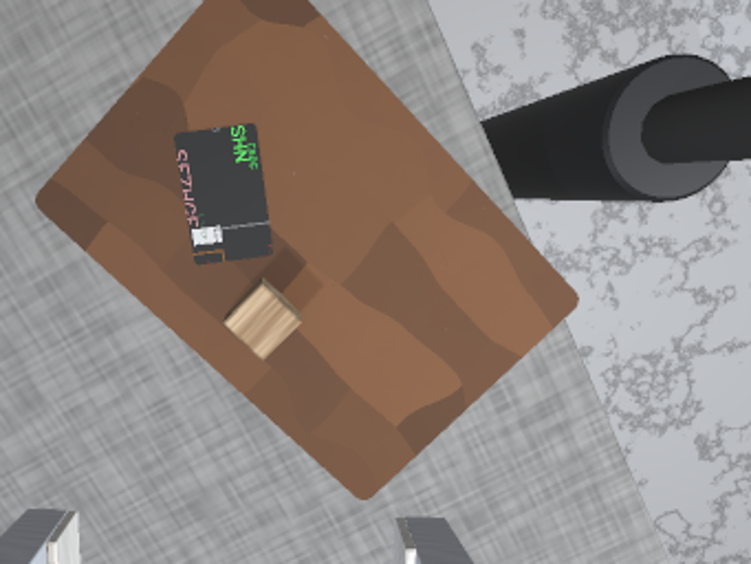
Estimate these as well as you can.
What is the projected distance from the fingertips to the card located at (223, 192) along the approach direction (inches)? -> 12.0 in
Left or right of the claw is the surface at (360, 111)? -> right
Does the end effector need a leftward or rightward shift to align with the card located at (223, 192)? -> left
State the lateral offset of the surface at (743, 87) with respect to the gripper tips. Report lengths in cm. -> 23.7 cm to the right
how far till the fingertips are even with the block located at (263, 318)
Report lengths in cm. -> 27.2 cm
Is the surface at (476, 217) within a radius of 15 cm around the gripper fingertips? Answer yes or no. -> no
